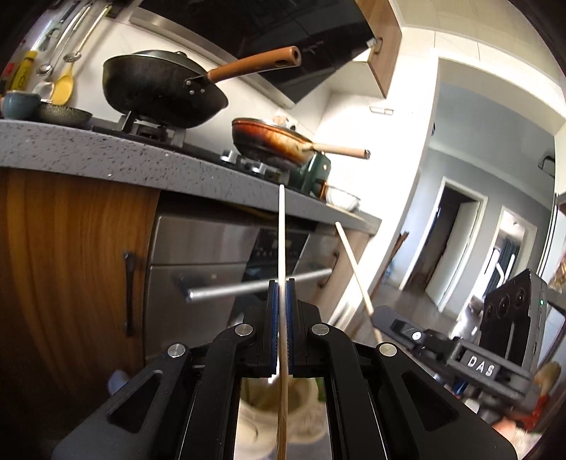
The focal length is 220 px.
<question>From where this photo was taken, how far away is the brown frying pan near (272, 138)?</question>
<answer>Approx. 60.7 cm.</answer>
<question>From where this photo was taken, how far away is pixel (449, 243)?</question>
<answer>Approx. 330.4 cm.</answer>
<question>From where this photo was taken, how far away is the black wok near (159, 92)?</question>
<answer>Approx. 29.8 cm.</answer>
<question>From where this photo was taken, how far away is pixel (337, 88)?</question>
<answer>Approx. 116.3 cm.</answer>
